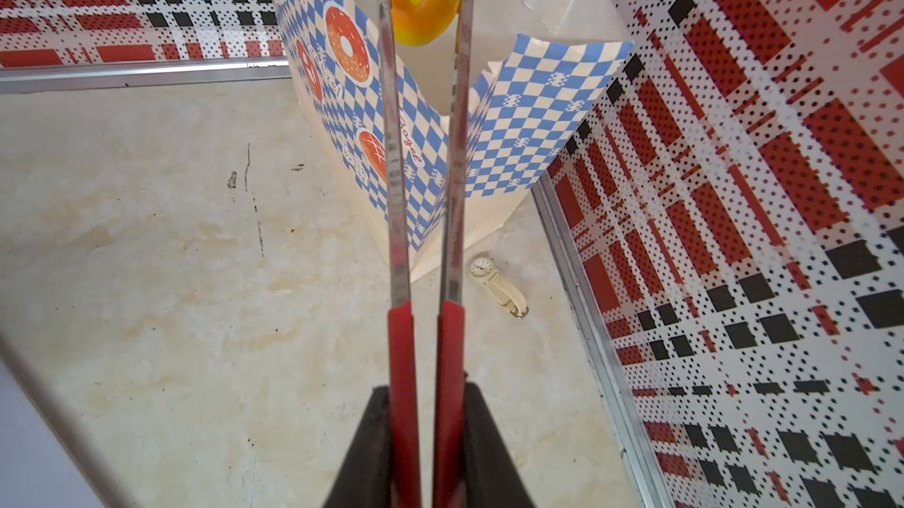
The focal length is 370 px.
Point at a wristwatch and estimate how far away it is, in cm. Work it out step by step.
Pixel: (496, 281)
Edges: (473, 259), (526, 313)
Apparent size = √((526 - 473)² + (313 - 259)²) = 76 px
Physical size ≈ 8.0 cm
Distance = focal length · physical size / apparent size = 370 · 8.0 / 76 = 38.9 cm
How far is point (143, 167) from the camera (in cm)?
43.4
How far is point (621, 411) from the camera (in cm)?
43.0
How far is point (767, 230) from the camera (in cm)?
28.7
